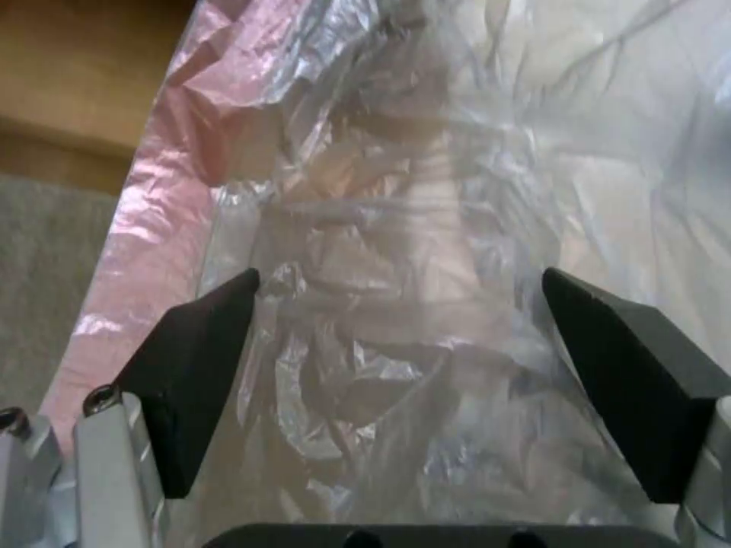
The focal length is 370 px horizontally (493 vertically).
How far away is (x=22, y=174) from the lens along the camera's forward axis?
0.374 meters

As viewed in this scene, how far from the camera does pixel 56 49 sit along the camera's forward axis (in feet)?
1.262

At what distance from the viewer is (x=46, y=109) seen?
0.354m

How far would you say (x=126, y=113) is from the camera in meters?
0.381

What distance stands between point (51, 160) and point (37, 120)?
3.0 cm

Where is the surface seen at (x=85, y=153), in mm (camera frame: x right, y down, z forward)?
(-273, -85, 359)

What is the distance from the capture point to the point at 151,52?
427mm

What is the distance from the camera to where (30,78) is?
0.360 m

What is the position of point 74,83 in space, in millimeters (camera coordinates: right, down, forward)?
(-296, -142, 375)

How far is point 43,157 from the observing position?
0.360 m

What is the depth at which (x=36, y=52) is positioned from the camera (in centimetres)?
37.3

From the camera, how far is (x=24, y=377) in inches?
12.33

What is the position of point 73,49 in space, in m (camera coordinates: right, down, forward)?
(-0.310, -0.175, 0.391)

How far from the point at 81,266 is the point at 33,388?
95 mm
